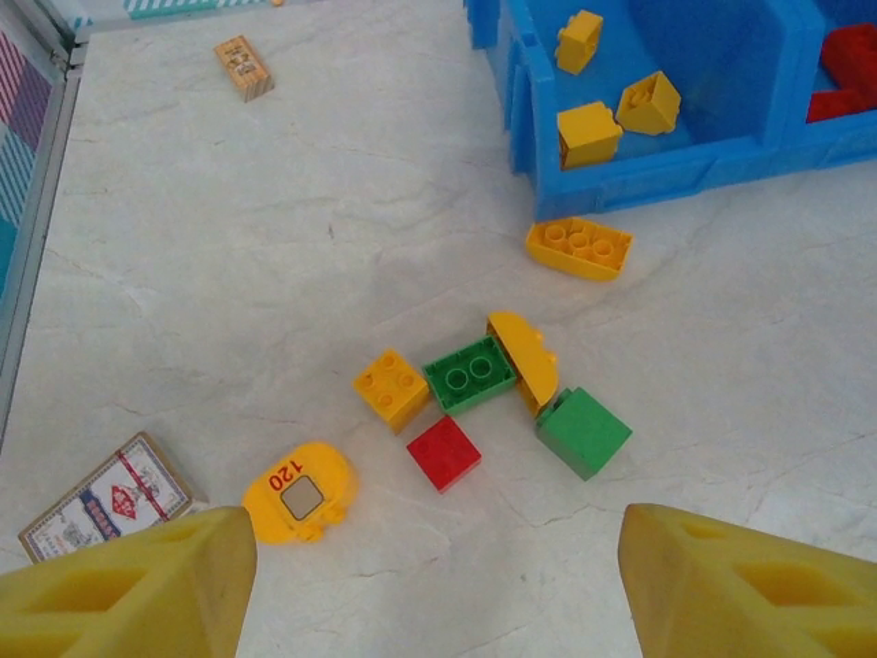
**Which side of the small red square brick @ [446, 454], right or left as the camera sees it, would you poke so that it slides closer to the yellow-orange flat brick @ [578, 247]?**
left

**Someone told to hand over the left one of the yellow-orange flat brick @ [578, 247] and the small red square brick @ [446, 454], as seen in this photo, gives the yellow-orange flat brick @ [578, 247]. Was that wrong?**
yes

